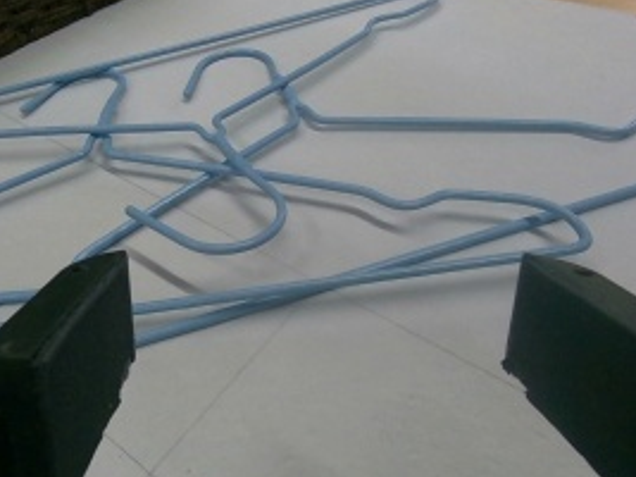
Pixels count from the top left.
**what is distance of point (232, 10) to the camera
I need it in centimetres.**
Its depth is about 37.8 cm.

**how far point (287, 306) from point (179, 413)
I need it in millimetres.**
I'd say 56 mm.

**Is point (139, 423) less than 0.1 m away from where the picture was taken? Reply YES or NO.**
NO

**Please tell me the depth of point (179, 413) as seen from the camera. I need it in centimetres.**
I'd estimate 16.8 cm.

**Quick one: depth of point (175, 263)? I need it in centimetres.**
Close to 21.3 cm.

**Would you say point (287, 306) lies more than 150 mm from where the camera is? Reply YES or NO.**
YES

